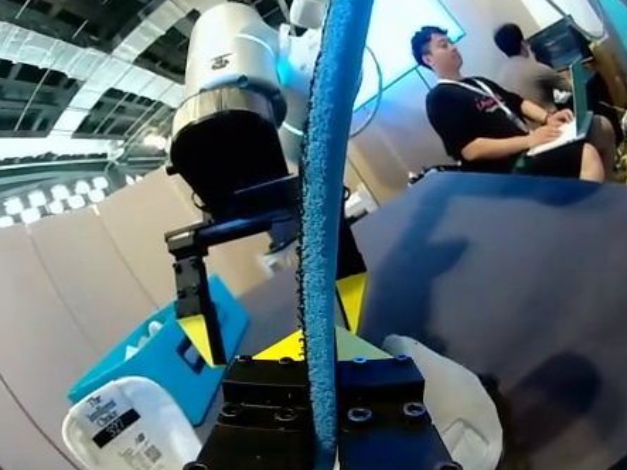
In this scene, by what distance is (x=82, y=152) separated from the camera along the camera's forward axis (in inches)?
218.83

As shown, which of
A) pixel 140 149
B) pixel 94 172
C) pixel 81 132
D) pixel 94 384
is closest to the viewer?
pixel 94 384

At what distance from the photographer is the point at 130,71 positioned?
4.742 meters

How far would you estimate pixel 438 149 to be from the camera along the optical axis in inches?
68.43

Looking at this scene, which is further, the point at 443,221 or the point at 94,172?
the point at 94,172

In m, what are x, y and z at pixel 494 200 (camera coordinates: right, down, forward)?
(0.306, -0.054, 0.438)

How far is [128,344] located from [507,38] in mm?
2407

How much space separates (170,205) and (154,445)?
2650 millimetres

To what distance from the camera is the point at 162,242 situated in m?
2.353

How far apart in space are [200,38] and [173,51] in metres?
7.232

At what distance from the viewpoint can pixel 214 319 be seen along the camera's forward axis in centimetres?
18.6

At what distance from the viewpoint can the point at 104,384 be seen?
344mm

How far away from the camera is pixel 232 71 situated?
21.0 centimetres

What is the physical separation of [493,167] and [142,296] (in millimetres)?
2527

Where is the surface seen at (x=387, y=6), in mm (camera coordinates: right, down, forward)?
(409, -1287, 1295)

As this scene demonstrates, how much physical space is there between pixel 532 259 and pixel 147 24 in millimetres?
6413

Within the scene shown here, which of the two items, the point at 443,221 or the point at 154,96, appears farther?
the point at 154,96

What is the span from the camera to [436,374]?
104 millimetres

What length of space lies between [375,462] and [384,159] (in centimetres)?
212.9

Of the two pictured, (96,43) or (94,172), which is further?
(94,172)

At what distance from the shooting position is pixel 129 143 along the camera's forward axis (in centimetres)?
666.5

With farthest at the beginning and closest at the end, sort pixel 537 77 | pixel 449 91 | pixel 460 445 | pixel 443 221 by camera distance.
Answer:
pixel 537 77 > pixel 449 91 > pixel 443 221 > pixel 460 445

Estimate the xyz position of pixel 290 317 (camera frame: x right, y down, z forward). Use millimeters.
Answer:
(-44, 161, 566)
